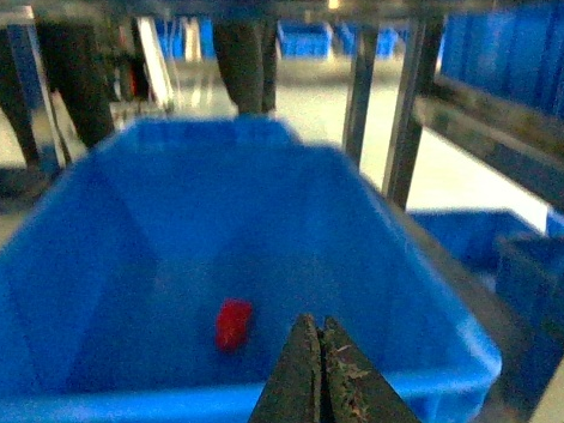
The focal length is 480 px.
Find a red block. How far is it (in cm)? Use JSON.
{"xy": [234, 324], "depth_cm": 51.8}
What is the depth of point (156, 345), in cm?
52.9
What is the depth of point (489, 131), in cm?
74.7
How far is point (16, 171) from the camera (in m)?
1.090
